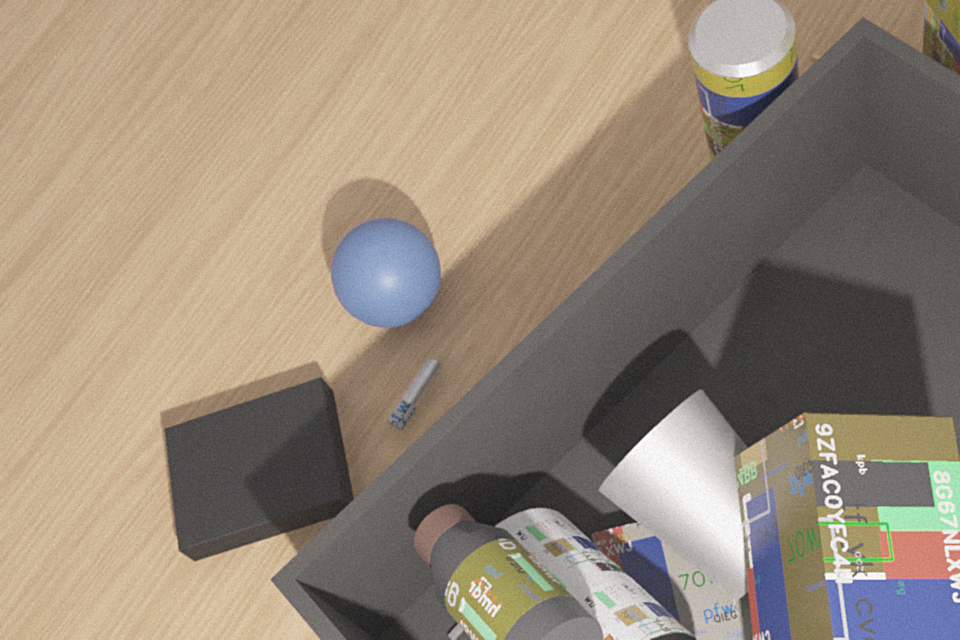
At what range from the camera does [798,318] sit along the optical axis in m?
0.741

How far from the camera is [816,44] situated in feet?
2.694

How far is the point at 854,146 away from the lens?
0.747 metres

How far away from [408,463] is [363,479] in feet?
0.468

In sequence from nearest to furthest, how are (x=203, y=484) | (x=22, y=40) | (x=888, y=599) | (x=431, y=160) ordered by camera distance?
(x=888, y=599) < (x=203, y=484) < (x=431, y=160) < (x=22, y=40)

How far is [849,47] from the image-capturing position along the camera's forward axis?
67.1 cm

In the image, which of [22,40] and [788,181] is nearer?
[788,181]

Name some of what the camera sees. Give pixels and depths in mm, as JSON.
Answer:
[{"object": "cup", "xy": [688, 490], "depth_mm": 624}, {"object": "box", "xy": [257, 470], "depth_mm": 761}]

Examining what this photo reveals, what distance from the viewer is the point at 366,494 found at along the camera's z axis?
0.629 m

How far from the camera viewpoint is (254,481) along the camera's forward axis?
759 mm

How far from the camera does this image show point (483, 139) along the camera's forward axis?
0.852 m

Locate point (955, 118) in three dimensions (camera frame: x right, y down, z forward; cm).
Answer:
(23.3, -9.9, 66.2)

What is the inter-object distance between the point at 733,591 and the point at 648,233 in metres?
0.174

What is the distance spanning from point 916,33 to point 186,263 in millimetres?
473

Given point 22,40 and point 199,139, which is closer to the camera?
point 199,139

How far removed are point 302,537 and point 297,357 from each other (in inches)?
4.49

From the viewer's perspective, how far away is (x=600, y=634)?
0.580 m

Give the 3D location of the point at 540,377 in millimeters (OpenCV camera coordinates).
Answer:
(30, 28, 662)
